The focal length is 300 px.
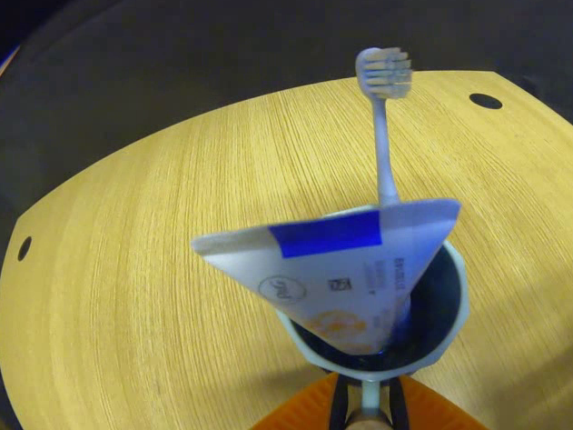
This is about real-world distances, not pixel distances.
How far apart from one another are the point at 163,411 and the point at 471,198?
409 mm

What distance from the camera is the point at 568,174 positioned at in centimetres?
25.1

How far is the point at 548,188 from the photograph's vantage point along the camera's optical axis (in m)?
0.246

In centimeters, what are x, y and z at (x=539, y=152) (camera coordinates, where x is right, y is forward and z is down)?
(33.7, 28.3, -11.9)

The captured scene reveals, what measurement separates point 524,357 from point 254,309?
0.249 metres

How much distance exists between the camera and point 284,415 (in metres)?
0.090

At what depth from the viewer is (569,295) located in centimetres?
17.0

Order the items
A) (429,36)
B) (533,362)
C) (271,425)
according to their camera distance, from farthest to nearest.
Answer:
1. (429,36)
2. (533,362)
3. (271,425)

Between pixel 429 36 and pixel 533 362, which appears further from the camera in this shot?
pixel 429 36

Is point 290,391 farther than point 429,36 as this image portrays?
No

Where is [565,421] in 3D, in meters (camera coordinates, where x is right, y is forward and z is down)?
(0.229, 0.096, 0.204)

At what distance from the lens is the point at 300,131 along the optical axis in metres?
0.386

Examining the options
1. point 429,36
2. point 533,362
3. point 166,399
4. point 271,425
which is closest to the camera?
point 271,425

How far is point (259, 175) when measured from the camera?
34.7 centimetres

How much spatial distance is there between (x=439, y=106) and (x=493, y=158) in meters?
0.138

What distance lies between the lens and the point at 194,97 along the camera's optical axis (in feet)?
1.505

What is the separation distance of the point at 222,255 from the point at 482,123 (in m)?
0.427

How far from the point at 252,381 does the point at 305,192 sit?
0.713ft

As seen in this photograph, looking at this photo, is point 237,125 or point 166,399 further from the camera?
point 237,125

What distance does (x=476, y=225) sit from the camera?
0.244m

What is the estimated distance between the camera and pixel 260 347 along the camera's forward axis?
22.4 cm

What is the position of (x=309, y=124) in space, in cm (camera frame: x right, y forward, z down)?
(2.5, 39.3, -14.5)

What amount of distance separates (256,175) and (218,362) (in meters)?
0.234
